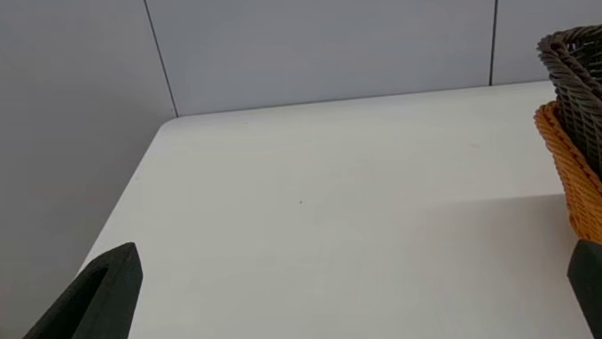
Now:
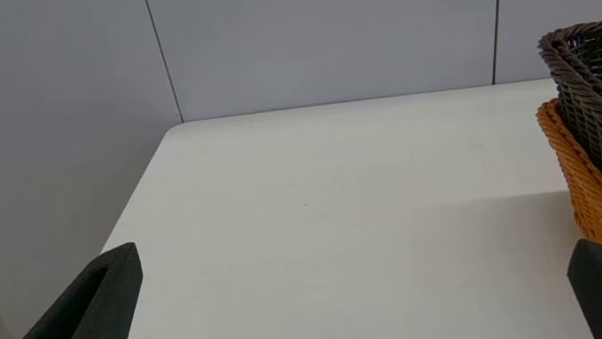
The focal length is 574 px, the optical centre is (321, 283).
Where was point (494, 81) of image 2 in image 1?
[491, 82]
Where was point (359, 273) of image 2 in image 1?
[354, 273]
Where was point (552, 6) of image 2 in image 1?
[551, 9]
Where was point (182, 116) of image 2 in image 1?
[177, 111]
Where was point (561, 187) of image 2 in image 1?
[557, 190]
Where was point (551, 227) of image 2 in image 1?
[546, 231]
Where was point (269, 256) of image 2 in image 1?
[263, 254]
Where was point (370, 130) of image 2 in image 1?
[366, 129]
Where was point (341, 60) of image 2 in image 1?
[339, 58]
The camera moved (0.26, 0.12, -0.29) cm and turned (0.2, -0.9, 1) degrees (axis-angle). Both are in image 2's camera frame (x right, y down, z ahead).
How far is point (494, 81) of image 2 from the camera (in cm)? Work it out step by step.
In image 1: (491, 82)
Lens distortion: small
Corrected for the turn = (491, 82) rotated by (-0.2, 0.9, -1) degrees = (497, 80)
Parallax in x = 497 − 494 = 3 px, too small to triangulate
Estimated depth ≈ 69.5 cm
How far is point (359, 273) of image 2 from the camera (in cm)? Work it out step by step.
In image 1: (354, 273)
Lens distortion: small
Corrected for the turn = (354, 273) rotated by (-0.2, 0.9, -1) degrees = (363, 274)
Parallax in x = 363 − 359 = 4 px, too small to triangulate
Estimated depth ≈ 45.7 cm
